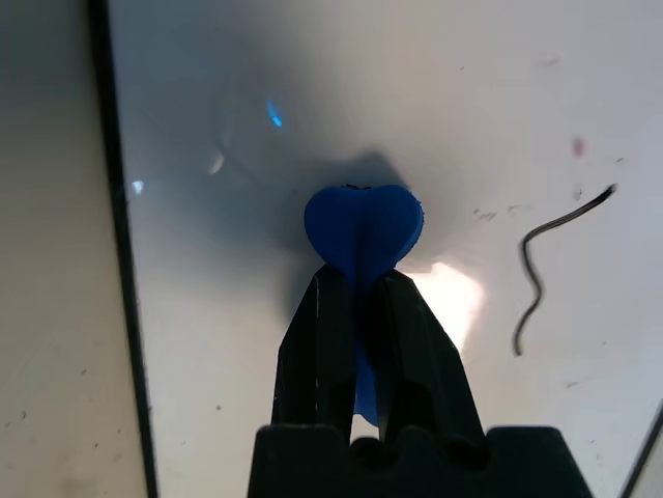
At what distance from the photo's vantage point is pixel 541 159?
12.0cm

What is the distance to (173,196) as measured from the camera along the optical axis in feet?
0.391

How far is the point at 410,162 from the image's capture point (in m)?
0.118

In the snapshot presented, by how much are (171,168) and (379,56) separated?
0.215 feet

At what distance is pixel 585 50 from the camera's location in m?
0.110

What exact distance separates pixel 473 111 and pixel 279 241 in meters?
0.068

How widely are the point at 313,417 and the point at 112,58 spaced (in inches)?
3.95

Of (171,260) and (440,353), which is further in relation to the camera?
(171,260)

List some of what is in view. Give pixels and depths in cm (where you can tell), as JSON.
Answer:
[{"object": "blue eraser", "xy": [363, 223], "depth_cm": 11.3}, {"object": "squiggle", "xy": [525, 251]}]

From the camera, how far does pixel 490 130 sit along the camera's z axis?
11.6 centimetres

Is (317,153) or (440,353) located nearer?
(440,353)

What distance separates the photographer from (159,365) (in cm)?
13.6

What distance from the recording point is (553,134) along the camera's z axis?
0.117 meters

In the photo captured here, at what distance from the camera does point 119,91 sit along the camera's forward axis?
108 millimetres

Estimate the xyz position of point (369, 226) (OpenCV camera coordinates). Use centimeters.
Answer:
(1.2, -0.6, 11.2)

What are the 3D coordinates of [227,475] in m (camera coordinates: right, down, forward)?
(-0.038, 0.087, 0.155)

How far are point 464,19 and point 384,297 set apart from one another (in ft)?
0.247
